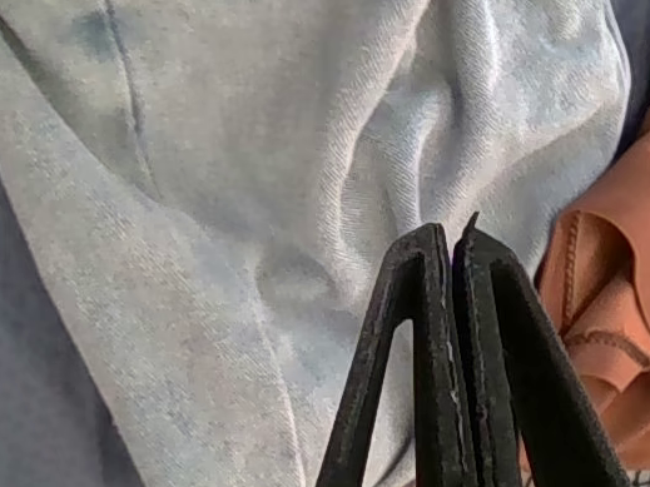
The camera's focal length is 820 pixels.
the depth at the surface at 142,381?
The camera is 23.7 centimeters from the surface at 142,381.
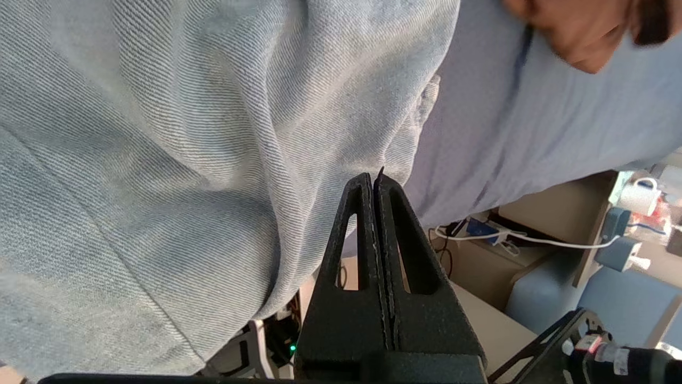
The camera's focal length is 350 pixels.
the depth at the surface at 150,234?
The camera is 13.3 centimeters from the surface at 150,234.
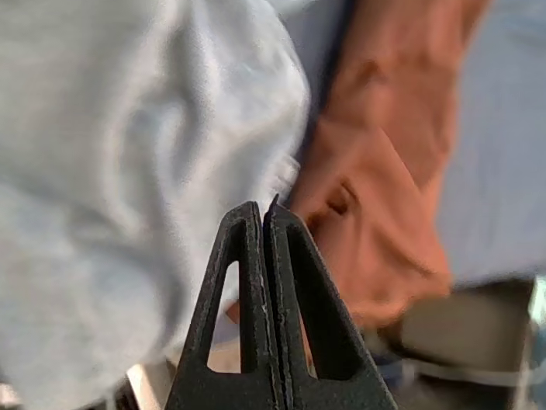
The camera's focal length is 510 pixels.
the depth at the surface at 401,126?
The camera is 45.4 centimeters from the surface at 401,126.
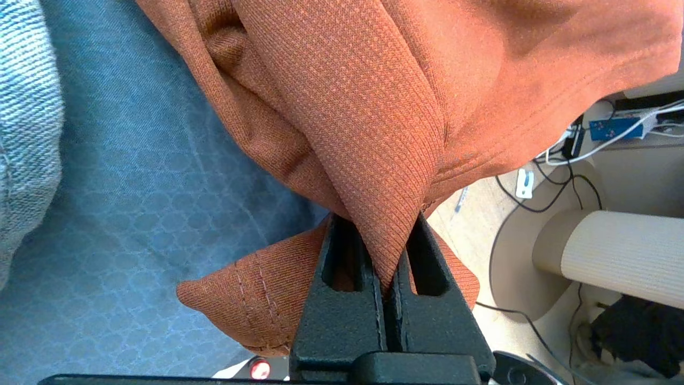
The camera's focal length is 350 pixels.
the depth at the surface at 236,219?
The camera is 14.0 centimeters from the surface at 236,219.
